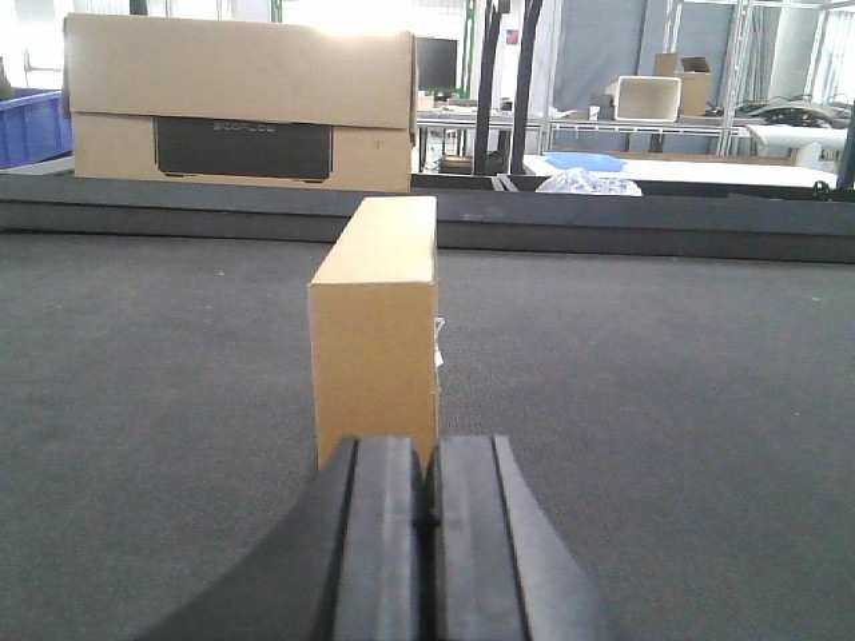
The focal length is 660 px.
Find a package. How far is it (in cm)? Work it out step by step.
Location: (376, 329)
Edge pixels: (310, 331), (434, 331)
Span in the image = 434 - 310 = 124 px
Physical span ~ 5.4 cm
Distance = focal length * physical span / span in the image = 660 * 5.4 / 124 = 28.7 cm
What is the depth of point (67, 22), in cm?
90.2
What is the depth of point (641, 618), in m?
0.305
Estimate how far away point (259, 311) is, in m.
0.673
